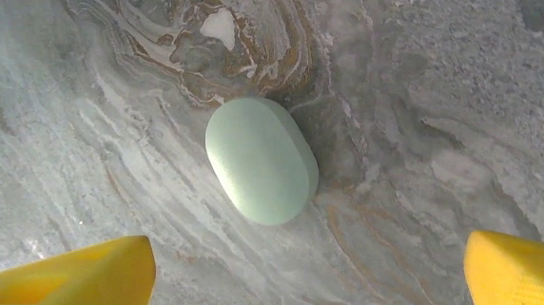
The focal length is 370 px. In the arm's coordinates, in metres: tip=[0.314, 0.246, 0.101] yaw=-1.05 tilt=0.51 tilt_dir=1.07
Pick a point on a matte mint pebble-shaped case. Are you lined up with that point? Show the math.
Matte mint pebble-shaped case: at (259, 150)
Where the gripper would land: (359, 183)
Offset right in the picture ≈ -0.039 m
Offset up in the picture ≈ 0.019 m
Picture right, in the arm's axes = (cos(yaw), sin(yaw)) = (cos(-1.05), sin(-1.05)) = (0.498, -0.867)
Picture up, in the arm's axes = (-sin(yaw), cos(yaw)) = (0.867, 0.498)
Move = offset right · picture right + offset up · picture up = -0.039 · (0.498, -0.867) + 0.019 · (0.867, 0.498) = (-0.003, 0.043) m
Goal = tip + move = (0.314, 0.246) + (-0.003, 0.043) = (0.311, 0.289) m
Length of the move = √((-0.003)² + 0.043²) = 0.043 m
Lined up (within 0.02 m)? 0.043 ≥ 0.02, so no
